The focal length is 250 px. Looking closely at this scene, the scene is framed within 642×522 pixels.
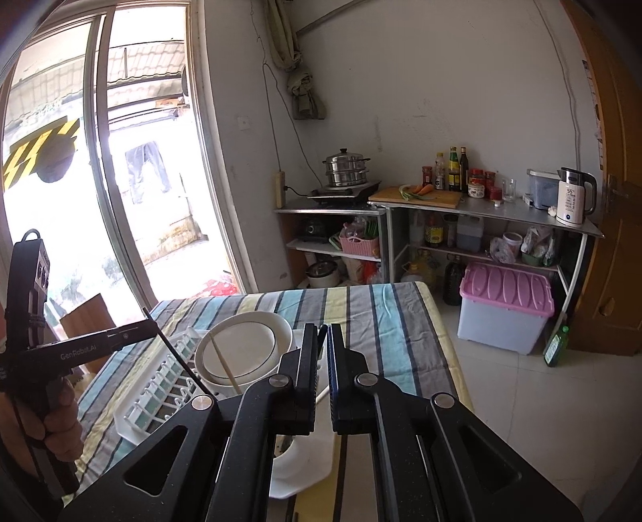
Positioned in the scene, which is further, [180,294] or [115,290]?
[180,294]

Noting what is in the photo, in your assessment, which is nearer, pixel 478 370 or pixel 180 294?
pixel 478 370

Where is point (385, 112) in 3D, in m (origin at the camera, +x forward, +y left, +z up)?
(1.304, -0.421, 0.998)

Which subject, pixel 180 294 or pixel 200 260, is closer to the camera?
pixel 180 294

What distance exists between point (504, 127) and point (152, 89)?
3.461 m

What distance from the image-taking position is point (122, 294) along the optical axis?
3.298 ft

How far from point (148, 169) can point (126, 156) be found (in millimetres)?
328

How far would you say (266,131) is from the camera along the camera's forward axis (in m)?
1.350

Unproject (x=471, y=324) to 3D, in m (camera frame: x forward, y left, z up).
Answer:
(1.076, -0.784, -0.281)

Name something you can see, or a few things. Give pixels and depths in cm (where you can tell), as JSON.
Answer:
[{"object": "bowl", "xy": [241, 349], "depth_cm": 35.6}, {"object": "green bottle", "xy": [556, 345]}, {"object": "cream chopstick", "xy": [226, 368]}, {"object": "black chopstick", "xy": [176, 354]}, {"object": "pink-lidded bin", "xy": [504, 307], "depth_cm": 90.6}]

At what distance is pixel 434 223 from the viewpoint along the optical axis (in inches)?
51.96

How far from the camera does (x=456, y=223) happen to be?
125.0 cm

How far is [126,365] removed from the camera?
40.7 centimetres

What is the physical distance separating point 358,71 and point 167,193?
2.515m

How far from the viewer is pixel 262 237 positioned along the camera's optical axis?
1.528 meters

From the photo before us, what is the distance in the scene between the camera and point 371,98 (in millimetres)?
1299

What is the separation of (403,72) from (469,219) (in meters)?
0.989

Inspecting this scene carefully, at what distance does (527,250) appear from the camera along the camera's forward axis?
0.992 metres
